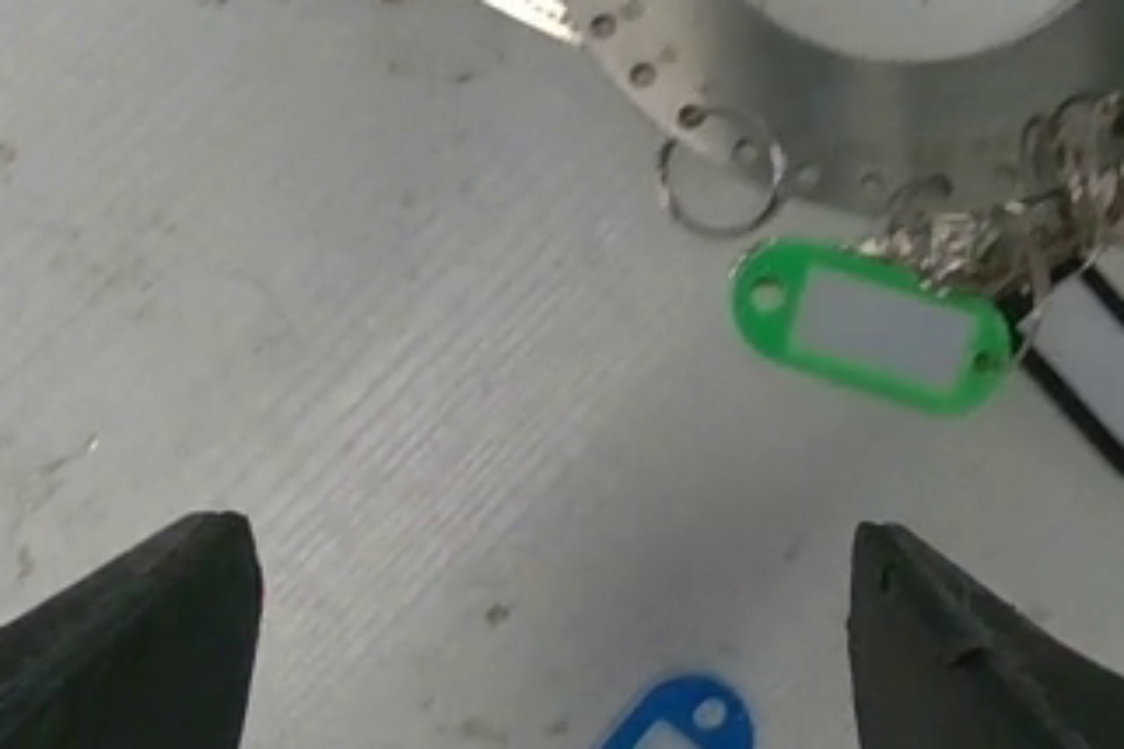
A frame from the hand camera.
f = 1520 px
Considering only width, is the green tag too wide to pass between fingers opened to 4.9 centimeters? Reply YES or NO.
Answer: NO
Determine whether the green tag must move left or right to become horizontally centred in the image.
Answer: left
